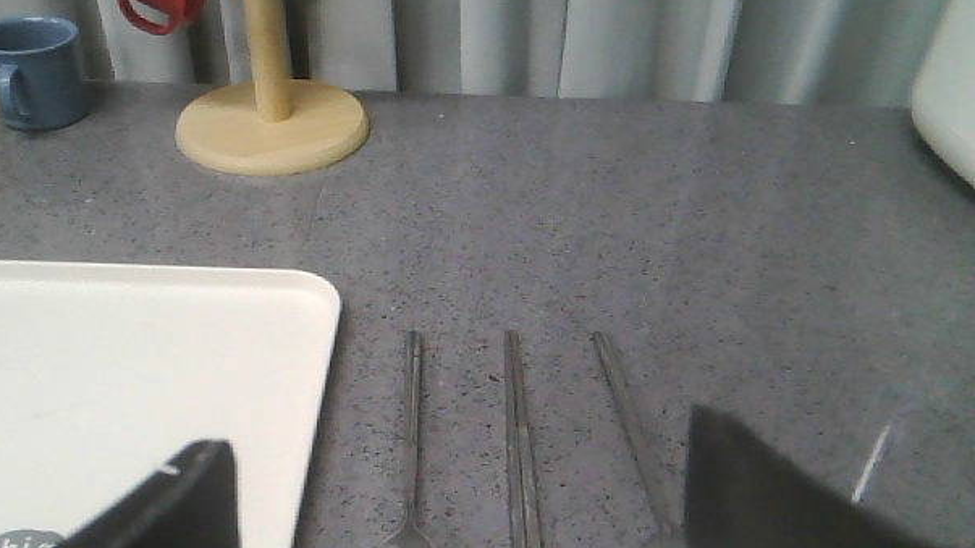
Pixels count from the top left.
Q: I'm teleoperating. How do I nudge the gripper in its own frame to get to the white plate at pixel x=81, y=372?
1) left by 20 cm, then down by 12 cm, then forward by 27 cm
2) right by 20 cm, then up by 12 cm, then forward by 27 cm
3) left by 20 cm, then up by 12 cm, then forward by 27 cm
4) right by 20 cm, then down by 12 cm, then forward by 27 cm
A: 1
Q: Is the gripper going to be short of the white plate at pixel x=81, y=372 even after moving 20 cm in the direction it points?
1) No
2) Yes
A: 2
